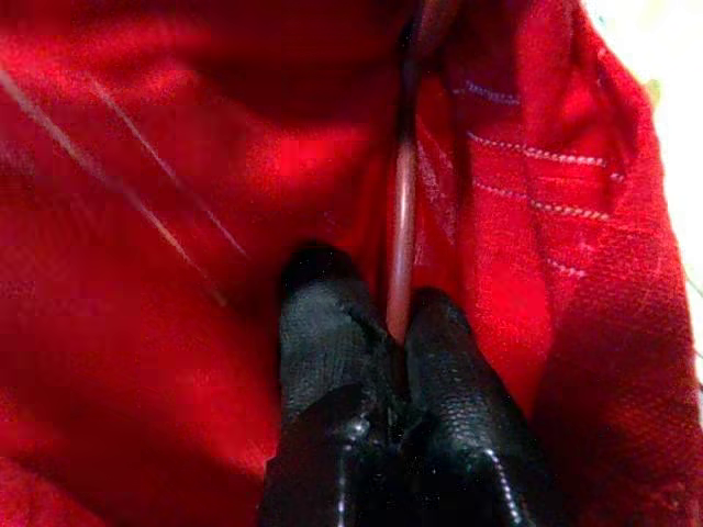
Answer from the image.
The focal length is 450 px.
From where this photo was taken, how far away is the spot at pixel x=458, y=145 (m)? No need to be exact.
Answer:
0.10
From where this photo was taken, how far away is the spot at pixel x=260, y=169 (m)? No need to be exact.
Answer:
0.08
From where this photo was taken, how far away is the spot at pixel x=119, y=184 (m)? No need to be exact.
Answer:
0.08
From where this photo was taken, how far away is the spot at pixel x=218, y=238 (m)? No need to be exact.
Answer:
0.09
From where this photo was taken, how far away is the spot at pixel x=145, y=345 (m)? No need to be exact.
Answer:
0.08
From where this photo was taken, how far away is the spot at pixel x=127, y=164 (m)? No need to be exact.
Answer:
0.08
